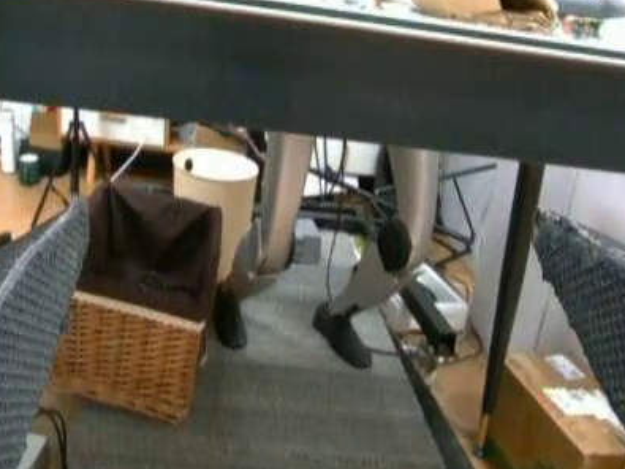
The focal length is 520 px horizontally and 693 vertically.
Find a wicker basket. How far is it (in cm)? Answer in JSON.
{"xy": [127, 357], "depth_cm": 101.4}
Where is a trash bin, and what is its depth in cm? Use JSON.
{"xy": [212, 176], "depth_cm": 138.1}
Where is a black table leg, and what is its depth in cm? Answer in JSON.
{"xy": [515, 247], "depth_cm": 103.8}
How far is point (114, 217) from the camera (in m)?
1.34
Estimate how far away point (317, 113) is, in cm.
25.4
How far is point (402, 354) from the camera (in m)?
1.36
